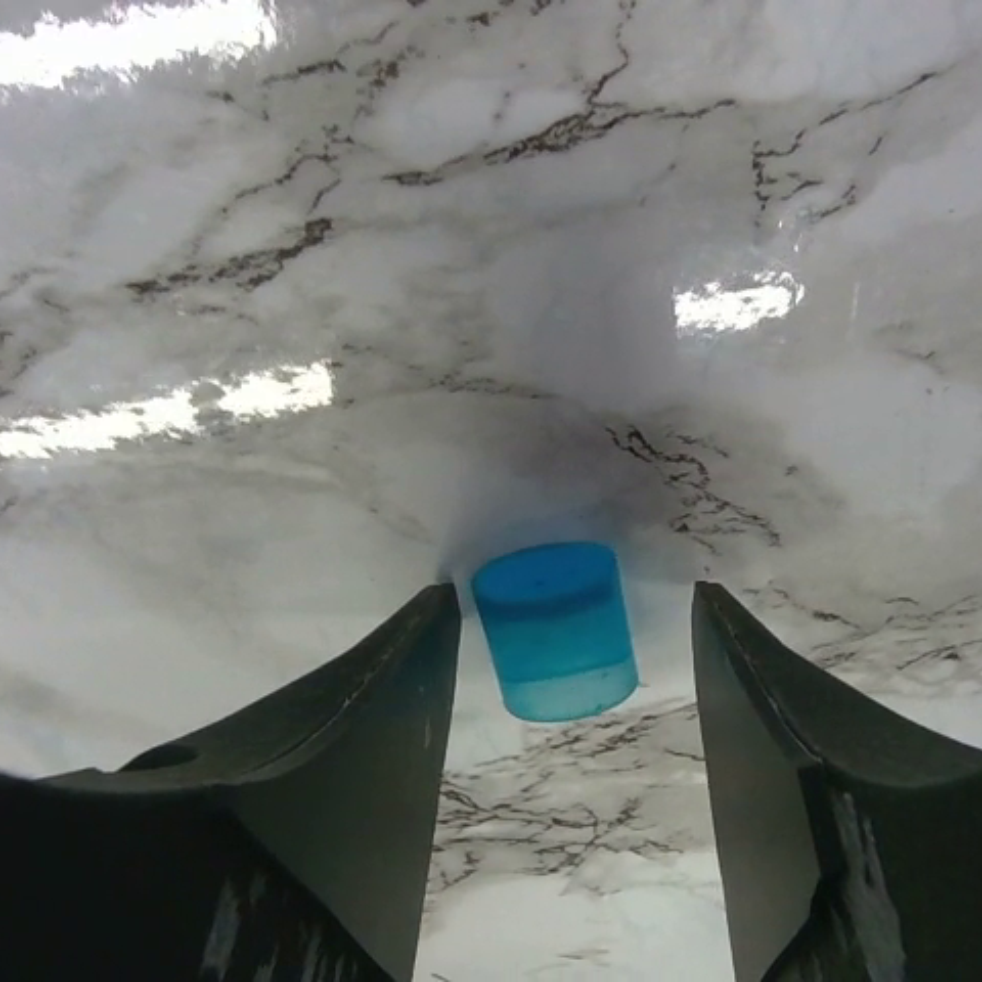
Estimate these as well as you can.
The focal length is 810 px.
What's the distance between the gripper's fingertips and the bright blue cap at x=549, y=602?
Roughly 0.007m
